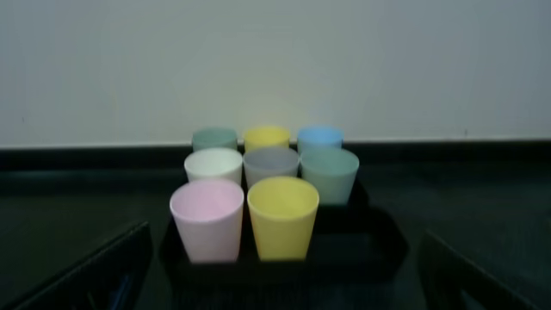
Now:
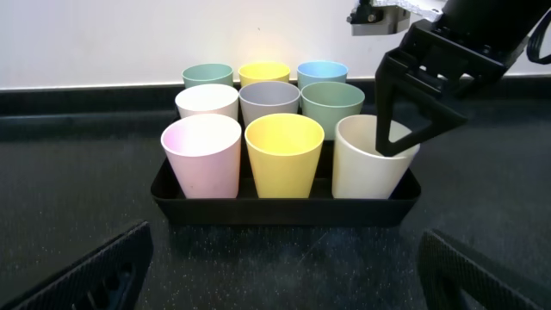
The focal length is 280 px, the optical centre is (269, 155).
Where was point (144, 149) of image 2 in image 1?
[150, 207]
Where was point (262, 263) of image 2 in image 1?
out of view
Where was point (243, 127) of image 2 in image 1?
[246, 191]
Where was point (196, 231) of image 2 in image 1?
[198, 294]
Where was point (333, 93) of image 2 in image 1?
[330, 160]
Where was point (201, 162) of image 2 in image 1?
[207, 227]
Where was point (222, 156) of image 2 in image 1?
[226, 220]
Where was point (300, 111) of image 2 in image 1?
[299, 174]
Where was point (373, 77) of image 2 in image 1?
[367, 139]
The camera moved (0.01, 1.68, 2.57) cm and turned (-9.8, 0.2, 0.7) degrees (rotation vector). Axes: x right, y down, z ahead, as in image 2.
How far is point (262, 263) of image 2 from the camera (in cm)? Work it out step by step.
In image 1: out of view, so can't triangulate
Depth by eye ≈ 25.1 cm
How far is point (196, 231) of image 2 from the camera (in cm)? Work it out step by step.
In image 1: (198, 294)
Lens distortion: small
With the camera's turn undone = (198, 294) rotated by (9.8, -0.2, -0.7) degrees = (203, 239)
Disparity in y = 239 − 231 = 8 px, too small to triangulate
Depth by eye ≈ 28.3 cm
